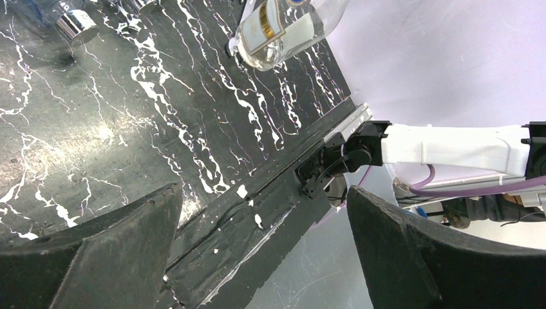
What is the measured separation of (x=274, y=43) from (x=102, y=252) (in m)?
0.382

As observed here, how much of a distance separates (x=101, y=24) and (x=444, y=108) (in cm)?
72.4

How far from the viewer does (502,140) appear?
0.386 metres

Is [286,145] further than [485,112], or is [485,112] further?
[485,112]

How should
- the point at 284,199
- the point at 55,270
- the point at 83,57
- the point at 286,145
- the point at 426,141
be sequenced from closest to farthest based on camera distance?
the point at 55,270 < the point at 83,57 < the point at 426,141 < the point at 284,199 < the point at 286,145

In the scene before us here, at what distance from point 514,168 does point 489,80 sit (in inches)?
12.39

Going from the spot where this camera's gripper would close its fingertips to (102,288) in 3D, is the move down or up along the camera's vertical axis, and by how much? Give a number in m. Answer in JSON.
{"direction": "down", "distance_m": 0.020}

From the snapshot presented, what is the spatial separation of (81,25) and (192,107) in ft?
0.562

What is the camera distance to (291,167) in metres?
0.543

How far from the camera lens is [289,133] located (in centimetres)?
55.9

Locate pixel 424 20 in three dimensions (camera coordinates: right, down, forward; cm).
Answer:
(35.1, -30.5, 61.5)

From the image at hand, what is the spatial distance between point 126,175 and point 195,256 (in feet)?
0.463

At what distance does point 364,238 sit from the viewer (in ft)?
0.405

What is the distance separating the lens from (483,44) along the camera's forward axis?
0.575 metres

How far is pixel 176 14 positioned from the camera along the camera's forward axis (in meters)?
0.437

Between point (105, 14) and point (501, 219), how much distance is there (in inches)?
64.56

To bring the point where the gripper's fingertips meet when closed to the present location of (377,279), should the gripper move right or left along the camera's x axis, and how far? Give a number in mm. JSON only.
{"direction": "right", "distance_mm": 46}

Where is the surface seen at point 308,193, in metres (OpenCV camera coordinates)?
(0.078, 0.071, 0.546)

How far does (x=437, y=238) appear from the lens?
0.254 ft

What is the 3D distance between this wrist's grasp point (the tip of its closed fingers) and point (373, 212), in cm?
5.8

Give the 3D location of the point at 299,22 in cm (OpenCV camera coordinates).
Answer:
(4.2, -18.0, 37.2)

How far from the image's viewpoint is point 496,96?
603 millimetres

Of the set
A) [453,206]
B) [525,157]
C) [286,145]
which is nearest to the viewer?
[525,157]

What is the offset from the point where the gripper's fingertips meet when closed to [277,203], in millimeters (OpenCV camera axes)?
(20, 65, 348)

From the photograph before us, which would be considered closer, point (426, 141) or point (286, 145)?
point (426, 141)

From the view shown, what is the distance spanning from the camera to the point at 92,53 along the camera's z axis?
1.123 ft

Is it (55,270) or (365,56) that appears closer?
(55,270)
